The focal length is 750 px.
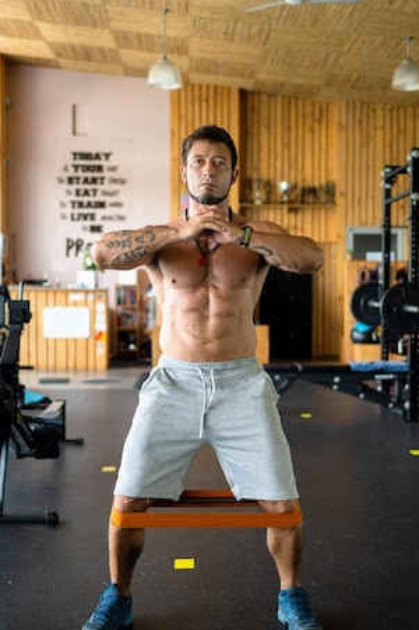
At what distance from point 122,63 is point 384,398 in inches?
254

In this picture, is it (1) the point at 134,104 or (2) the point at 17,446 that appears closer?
(2) the point at 17,446

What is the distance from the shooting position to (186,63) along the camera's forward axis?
963 cm

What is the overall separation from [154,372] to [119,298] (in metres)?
8.61

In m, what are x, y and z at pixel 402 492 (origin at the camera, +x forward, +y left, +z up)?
(3.53, -0.92, -0.84)

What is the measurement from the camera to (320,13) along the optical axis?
736cm

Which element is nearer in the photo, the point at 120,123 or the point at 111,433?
the point at 111,433

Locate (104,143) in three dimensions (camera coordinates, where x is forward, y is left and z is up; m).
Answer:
(10.80, 1.52, 2.47)

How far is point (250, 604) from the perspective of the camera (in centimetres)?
226

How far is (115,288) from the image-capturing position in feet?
35.0

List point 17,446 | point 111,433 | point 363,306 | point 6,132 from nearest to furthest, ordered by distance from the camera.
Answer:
point 17,446
point 111,433
point 363,306
point 6,132

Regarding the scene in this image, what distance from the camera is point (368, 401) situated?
21.4 feet

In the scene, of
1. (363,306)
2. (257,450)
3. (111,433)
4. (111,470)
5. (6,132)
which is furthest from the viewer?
(6,132)

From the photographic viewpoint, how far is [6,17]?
28.5 ft

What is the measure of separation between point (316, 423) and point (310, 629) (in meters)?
3.45

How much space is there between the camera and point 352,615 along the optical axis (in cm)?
218

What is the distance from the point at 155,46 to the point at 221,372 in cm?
806

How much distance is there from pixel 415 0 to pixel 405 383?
354cm

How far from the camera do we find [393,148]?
1079 centimetres

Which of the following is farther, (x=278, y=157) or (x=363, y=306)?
(x=278, y=157)

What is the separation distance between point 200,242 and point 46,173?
9.16 m

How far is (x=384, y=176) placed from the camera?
21.3 feet

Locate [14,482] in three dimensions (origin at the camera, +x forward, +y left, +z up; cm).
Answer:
(373, 97, -83)
